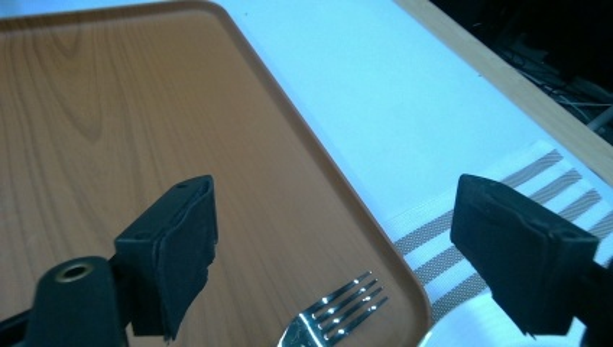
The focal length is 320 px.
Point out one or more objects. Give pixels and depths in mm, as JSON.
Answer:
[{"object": "tines", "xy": [340, 307], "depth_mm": 191}, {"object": "tray", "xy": [109, 145], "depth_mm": 229}]

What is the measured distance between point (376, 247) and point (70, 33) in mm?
327

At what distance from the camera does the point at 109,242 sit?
0.191 m

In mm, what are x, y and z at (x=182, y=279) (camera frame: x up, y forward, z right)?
(-24, 71, -28)

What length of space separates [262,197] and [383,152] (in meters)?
0.113

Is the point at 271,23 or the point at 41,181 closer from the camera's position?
the point at 41,181

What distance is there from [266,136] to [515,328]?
206 millimetres

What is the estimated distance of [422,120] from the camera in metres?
0.301

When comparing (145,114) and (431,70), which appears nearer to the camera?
(145,114)

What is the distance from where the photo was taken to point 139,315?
6.5 cm

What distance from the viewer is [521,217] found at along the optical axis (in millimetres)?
70

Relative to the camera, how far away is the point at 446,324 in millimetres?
163

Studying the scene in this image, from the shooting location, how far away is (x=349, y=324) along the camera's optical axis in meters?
0.186

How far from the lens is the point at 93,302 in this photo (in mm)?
51

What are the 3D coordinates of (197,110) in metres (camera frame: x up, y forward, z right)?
(0.052, 0.261, -0.090)

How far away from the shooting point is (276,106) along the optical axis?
0.276m

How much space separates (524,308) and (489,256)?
0.014 metres

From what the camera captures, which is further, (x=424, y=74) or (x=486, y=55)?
(x=486, y=55)
